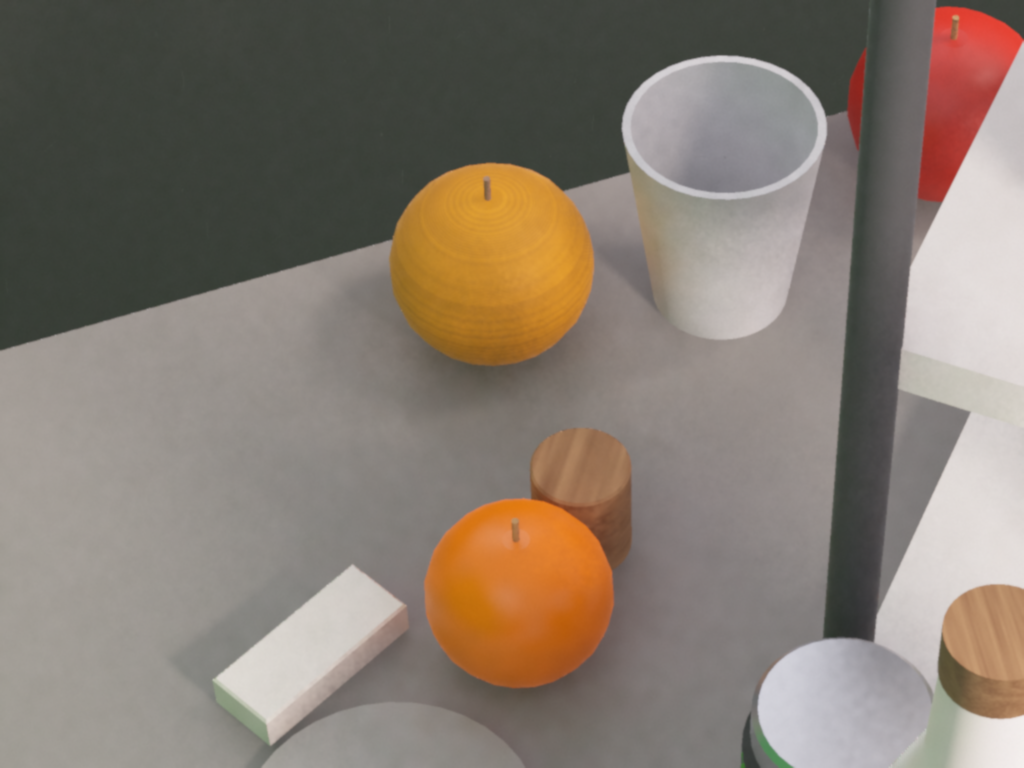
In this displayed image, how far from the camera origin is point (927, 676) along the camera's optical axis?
100.7 cm

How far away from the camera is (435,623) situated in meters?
1.008

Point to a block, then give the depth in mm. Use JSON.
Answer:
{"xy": [311, 654], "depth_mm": 1025}

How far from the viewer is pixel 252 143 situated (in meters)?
1.477

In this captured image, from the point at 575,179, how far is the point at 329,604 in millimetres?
576

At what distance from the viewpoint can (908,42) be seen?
0.774m

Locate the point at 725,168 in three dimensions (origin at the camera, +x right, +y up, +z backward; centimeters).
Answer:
(8.1, 8.1, -113.7)

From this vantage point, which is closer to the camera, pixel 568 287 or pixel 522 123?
pixel 568 287

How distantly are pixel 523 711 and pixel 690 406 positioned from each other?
0.485ft

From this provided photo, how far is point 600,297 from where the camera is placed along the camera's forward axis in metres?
1.148

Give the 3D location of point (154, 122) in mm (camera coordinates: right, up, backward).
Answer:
(-172, 126, -1444)

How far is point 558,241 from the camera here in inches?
42.75

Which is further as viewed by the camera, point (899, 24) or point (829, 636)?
point (829, 636)

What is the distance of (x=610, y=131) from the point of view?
1.559 metres

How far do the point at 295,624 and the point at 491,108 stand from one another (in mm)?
536

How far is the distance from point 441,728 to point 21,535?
17.7 cm

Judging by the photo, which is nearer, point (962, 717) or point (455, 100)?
point (962, 717)

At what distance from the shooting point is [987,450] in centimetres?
106.9
